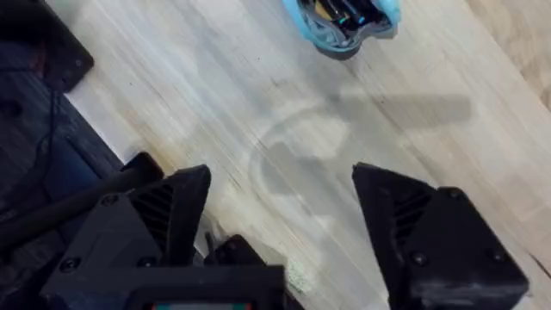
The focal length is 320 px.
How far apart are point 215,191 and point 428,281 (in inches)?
14.08

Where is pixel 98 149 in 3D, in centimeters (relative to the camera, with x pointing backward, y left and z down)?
(-137.9, 79.2, -0.4)

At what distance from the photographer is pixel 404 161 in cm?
37.6

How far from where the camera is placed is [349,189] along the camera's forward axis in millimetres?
395

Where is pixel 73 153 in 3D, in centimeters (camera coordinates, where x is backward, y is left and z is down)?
(-140.5, 91.9, 1.5)

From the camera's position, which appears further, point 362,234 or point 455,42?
point 362,234

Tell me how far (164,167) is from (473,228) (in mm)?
393

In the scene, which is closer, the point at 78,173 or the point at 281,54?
the point at 281,54

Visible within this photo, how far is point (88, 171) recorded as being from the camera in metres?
1.410

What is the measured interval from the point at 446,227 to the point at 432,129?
0.282m

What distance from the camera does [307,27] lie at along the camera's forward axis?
0.283m

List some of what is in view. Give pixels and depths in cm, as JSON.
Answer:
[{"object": "bag", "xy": [348, 24], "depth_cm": 31.4}]

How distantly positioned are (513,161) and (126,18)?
495 millimetres

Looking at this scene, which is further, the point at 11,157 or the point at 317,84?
the point at 11,157

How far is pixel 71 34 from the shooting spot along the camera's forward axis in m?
0.413

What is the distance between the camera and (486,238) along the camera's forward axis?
0.351ft

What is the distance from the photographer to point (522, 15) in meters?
0.326

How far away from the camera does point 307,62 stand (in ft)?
1.222
